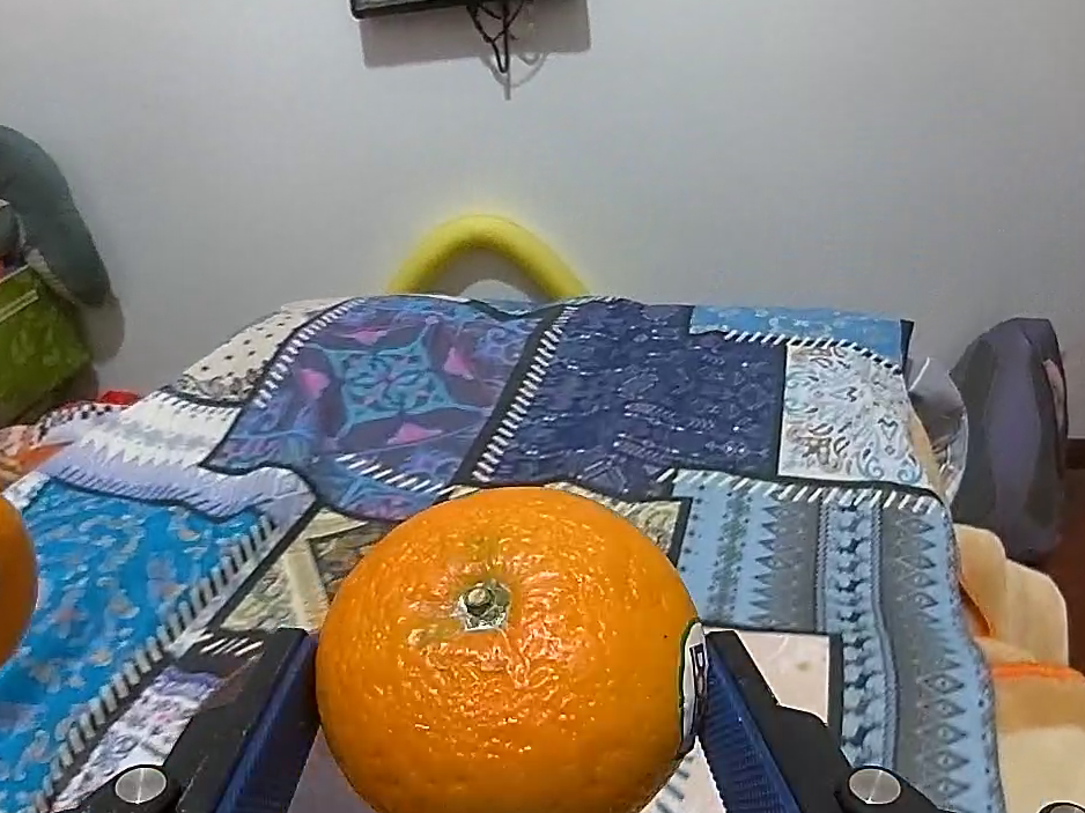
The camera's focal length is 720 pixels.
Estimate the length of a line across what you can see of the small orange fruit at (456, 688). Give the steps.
Real size ≈ 5.9 cm
Edges: (324, 726), (696, 620)
Size in pixels = √((696 - 324)² + (726 - 620)²) = 387 px
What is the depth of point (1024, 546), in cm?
107.5
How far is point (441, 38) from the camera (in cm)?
112.2
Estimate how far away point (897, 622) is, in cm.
34.1
